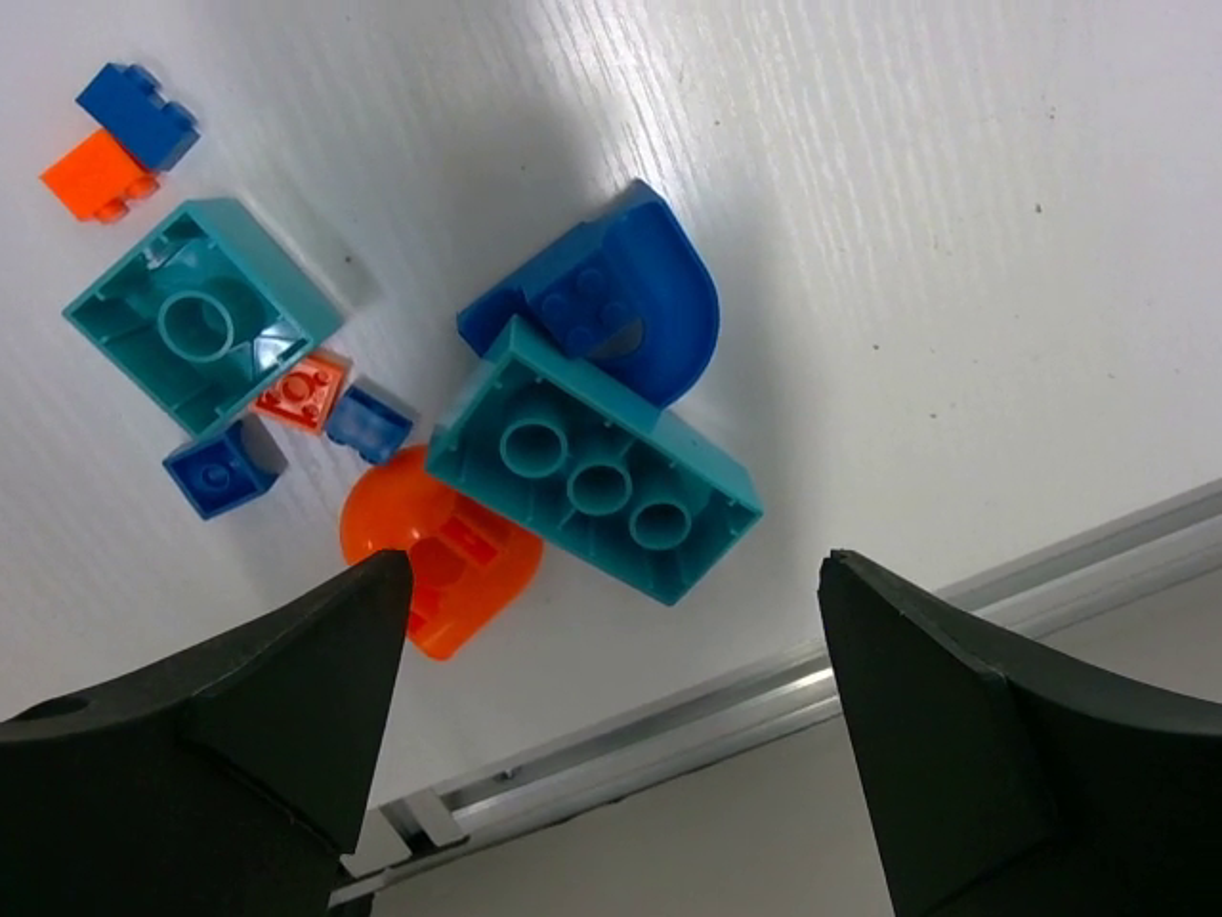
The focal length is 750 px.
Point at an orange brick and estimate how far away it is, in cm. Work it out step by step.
Location: (96, 180)
Endpoints: (68, 206), (129, 157)
Span in the image = √((129 - 68)² + (206 - 157)²) = 78 px
True span ≈ 1.5 cm
Depth = focal length × true span / span in the image = 750 × 1.5 / 78 = 14.4 cm
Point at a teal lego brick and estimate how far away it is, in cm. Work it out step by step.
Location: (545, 440)
Endpoints: (466, 389), (724, 553)
Span in the image = √((724 - 466)² + (553 - 389)²) = 306 px
True span ≈ 6.3 cm
Depth = focal length × true span / span in the image = 750 × 6.3 / 306 = 15.4 cm
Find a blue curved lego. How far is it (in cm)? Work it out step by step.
Location: (621, 291)
Endpoints: (548, 249), (666, 406)
Span in the image = √((666 - 548)² + (406 - 249)²) = 196 px
True span ≈ 4.0 cm
Depth = focal length × true span / span in the image = 750 × 4.0 / 196 = 15.3 cm
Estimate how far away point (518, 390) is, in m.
0.14
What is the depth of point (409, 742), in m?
0.20
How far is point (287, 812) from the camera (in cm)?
9.6
